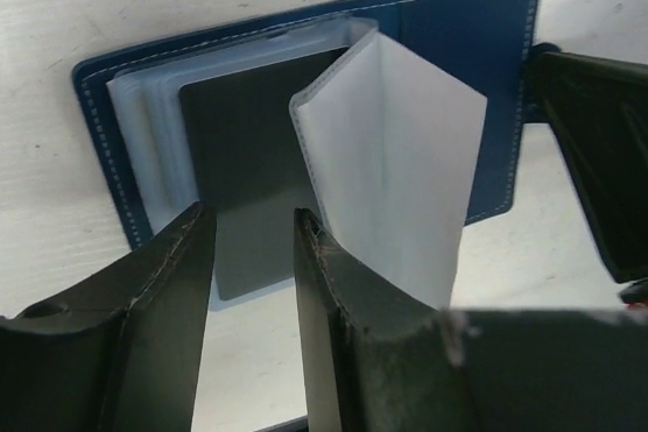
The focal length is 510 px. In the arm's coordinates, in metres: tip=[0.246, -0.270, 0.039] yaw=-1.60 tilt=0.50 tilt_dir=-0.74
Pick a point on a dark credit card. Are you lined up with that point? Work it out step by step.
Dark credit card: pixel (244, 153)
Spot straight below the gripper: (229, 174)
Error right in the image ≈ 0.006 m
Error up in the image ≈ 0.007 m
Image right, in the arm's axes = (cos(yaw), sin(yaw)) = (cos(-1.60), sin(-1.60)) = (-0.029, -1.000)
Image up, in the arm's axes = (-sin(yaw), cos(yaw)) = (1.000, -0.029)
Move = error right × image right + error up × image up = 0.006 × (-0.029, -1.000) + 0.007 × (1.000, -0.029) = (0.007, -0.006) m
New position = tip + move = (0.246, -0.270) + (0.007, -0.006) = (0.253, -0.276) m
Distance to move = √(0.007² + (-0.006)²) = 0.009 m
Lined up (within 0.02 m)? 0.009 < 0.02, so yes
